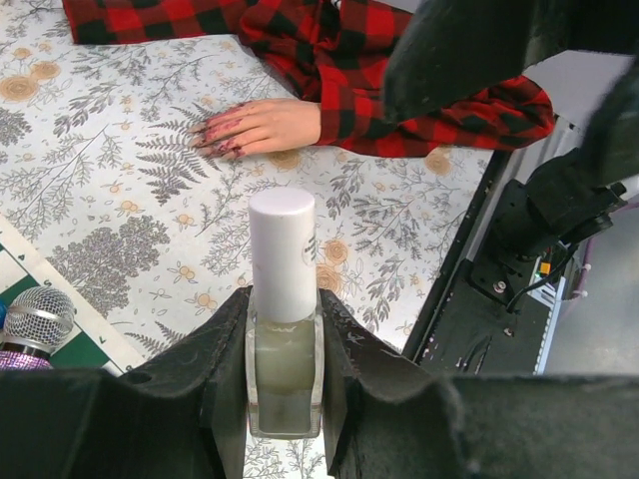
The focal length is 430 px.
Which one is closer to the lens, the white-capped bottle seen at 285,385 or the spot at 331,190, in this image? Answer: white-capped bottle seen at 285,385
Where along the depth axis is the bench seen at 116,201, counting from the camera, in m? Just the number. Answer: 0.438
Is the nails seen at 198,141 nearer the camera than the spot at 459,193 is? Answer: Yes
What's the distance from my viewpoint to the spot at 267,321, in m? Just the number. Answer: 0.107
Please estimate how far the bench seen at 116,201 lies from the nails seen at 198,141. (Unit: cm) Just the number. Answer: 12.3
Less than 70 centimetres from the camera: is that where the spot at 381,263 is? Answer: Yes
